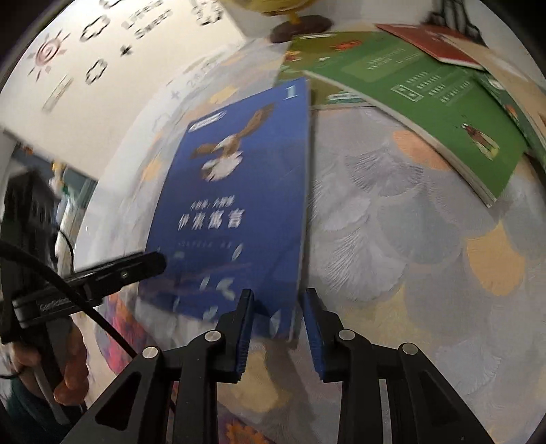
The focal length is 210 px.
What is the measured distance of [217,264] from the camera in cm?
14.6

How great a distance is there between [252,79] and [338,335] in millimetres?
292

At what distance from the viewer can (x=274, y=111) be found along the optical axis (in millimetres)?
164

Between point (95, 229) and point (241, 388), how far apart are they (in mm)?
418

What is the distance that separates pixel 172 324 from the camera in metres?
0.153

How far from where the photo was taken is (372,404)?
0.041 metres

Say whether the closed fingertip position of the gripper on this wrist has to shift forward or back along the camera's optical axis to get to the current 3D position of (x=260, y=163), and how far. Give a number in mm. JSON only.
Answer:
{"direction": "forward", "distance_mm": 24}

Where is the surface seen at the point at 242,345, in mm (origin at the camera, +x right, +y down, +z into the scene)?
(-13, 42, 76)

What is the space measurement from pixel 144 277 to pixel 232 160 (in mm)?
117

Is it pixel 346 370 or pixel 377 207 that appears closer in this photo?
pixel 346 370

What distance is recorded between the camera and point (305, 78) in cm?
16.5

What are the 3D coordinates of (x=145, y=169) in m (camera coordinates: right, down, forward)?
(-0.198, -0.108, 0.263)

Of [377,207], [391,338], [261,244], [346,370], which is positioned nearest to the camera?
[346,370]

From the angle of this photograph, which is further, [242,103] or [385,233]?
[242,103]

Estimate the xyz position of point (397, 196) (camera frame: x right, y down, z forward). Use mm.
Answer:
(75, -26, 111)

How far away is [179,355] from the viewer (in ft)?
0.212

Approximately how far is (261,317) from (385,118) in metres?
0.171

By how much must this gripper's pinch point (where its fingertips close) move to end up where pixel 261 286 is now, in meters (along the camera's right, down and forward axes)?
(-0.010, -0.008, -0.001)

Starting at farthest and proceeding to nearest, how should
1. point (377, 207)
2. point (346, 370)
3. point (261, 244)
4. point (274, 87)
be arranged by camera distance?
point (274, 87), point (261, 244), point (377, 207), point (346, 370)

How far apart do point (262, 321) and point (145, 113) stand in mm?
628

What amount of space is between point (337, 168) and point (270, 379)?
145mm

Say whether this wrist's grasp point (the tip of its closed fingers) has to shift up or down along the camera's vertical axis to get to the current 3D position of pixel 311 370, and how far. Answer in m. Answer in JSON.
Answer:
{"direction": "down", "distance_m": 0.039}

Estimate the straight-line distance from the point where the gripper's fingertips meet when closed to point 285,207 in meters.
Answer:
0.059

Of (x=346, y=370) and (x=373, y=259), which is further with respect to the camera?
(x=373, y=259)

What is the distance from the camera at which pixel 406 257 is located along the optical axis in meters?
0.100

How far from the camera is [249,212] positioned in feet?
0.477

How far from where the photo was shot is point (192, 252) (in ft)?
0.522
